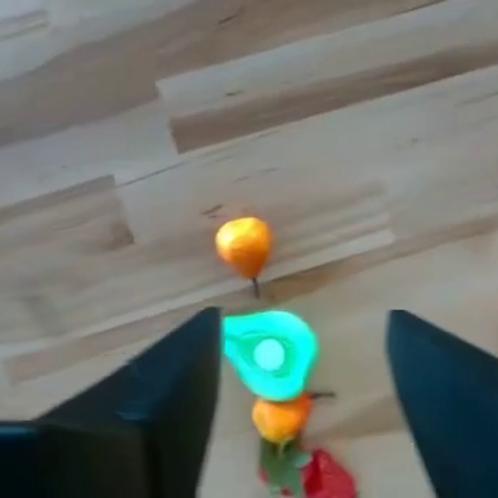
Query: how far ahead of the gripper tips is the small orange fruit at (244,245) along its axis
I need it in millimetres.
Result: 133 mm in the pointing direction.
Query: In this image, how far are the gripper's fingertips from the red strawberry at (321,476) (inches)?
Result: 7.7 in.
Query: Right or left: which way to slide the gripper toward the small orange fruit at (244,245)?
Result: Easy: left.
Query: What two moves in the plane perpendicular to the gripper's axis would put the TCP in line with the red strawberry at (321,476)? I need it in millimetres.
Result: To line the gripper up with the red strawberry at (321,476) in its own frame, it should move 25 mm to the right and 161 mm down.
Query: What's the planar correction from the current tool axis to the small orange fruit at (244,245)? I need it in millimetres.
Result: Move 20 mm to the left and 24 mm down.
